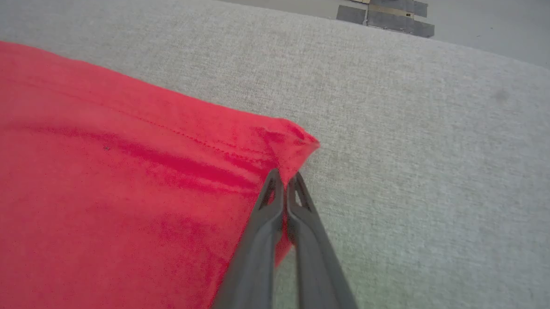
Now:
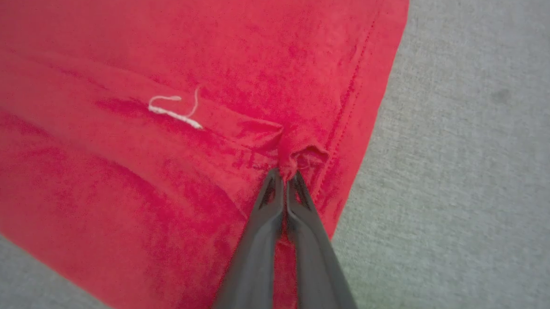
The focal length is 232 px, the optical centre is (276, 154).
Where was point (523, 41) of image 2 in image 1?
out of view
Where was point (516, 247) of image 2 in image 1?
out of view
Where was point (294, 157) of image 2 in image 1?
moved
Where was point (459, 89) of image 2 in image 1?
out of view
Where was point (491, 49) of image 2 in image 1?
out of view
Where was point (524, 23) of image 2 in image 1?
out of view
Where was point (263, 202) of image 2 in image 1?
on the gripper
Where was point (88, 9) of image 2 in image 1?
out of view
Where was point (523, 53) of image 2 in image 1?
out of view
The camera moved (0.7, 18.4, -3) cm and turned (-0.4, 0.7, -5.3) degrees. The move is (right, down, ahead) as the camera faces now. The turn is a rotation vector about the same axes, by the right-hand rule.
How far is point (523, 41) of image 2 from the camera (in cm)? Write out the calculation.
In image 1: out of view, so can't triangulate
Depth: about 13.9 cm
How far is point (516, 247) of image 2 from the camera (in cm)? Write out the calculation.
In image 1: out of view, so can't triangulate
Depth: about 10.4 cm
